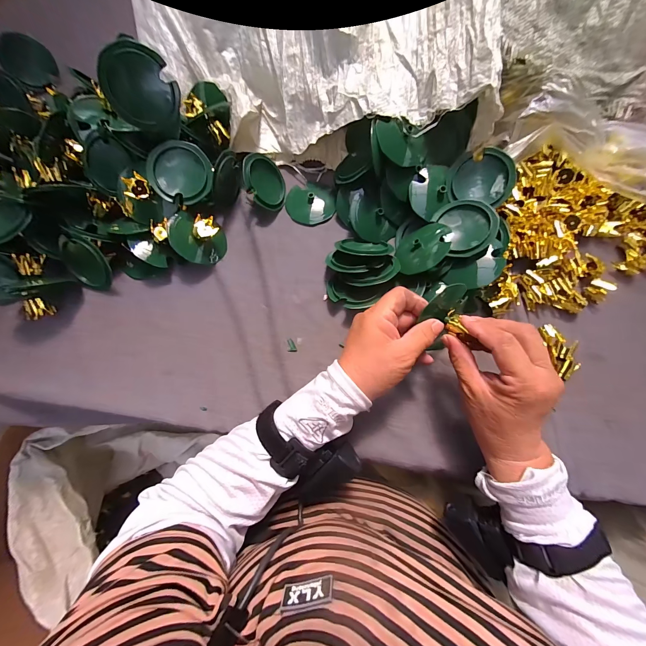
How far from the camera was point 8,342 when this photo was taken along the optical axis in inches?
14.70

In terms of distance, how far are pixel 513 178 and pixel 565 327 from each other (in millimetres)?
203

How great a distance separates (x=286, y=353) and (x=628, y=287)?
47.2 cm

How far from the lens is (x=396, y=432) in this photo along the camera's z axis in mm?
326

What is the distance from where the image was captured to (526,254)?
14.92 inches

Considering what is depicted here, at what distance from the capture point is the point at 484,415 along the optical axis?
0.823ft

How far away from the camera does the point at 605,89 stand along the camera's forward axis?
363mm

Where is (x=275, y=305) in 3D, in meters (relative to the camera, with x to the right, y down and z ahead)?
(-0.062, -0.023, 0.373)

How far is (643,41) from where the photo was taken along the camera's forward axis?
351mm

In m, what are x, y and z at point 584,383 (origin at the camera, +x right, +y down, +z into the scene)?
(0.317, 0.073, 0.343)

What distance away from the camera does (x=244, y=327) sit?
36.6 centimetres

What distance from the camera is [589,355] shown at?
358 millimetres

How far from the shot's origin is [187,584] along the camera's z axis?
0.588ft

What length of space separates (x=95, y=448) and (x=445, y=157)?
2.922 ft

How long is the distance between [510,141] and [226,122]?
382 mm

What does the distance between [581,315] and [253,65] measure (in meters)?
0.589

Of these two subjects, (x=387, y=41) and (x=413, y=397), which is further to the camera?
(x=387, y=41)

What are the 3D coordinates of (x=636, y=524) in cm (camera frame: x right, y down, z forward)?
(40.5, 26.1, 36.7)

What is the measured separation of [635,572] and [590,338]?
0.287 meters

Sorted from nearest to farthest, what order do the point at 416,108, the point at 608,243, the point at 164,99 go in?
the point at 164,99, the point at 416,108, the point at 608,243

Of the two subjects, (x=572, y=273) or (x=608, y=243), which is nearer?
(x=572, y=273)

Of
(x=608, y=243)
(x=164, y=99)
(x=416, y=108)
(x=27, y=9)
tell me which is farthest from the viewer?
(x=27, y=9)

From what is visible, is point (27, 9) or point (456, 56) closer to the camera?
point (456, 56)
